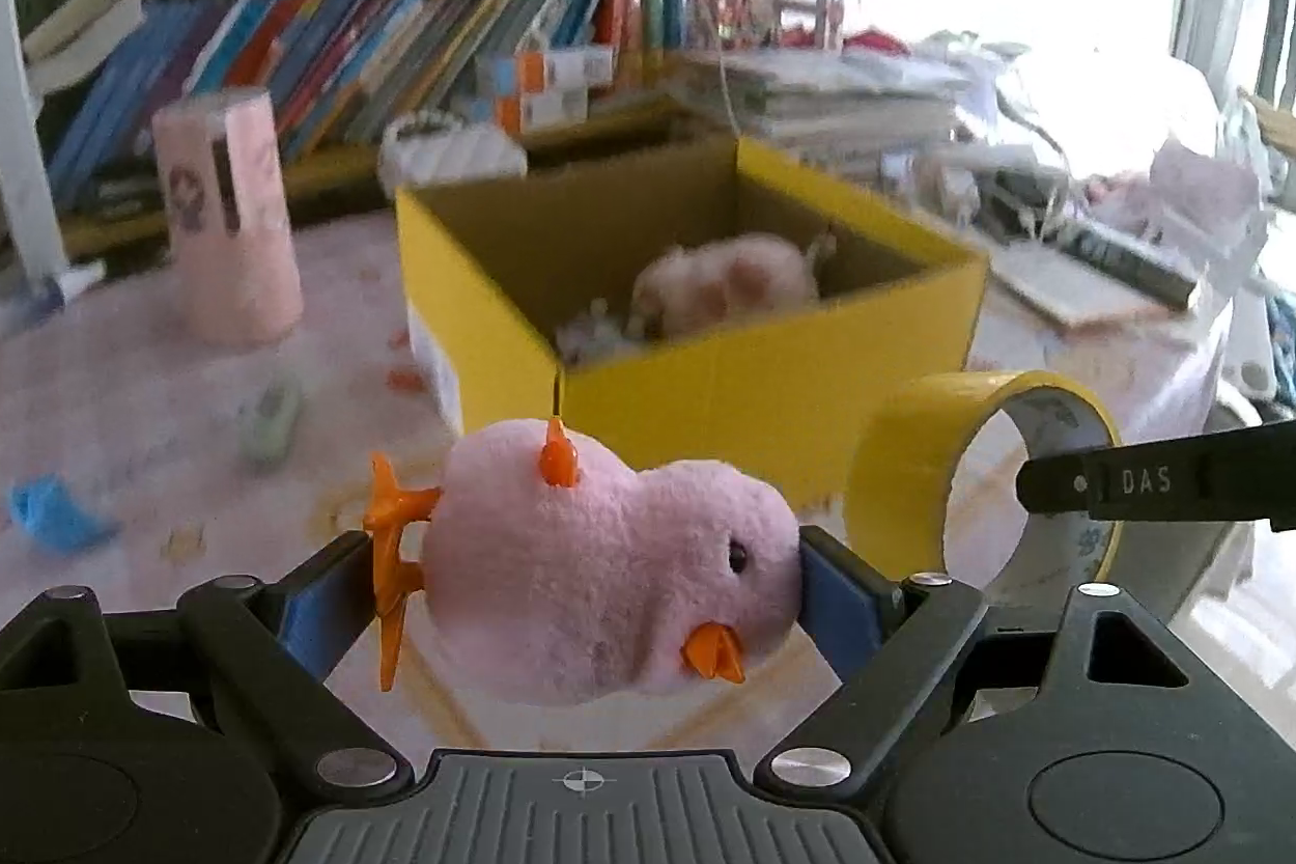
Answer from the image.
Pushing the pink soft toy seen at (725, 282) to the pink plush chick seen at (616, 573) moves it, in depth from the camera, closer
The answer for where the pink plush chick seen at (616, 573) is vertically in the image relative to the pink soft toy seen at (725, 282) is down.
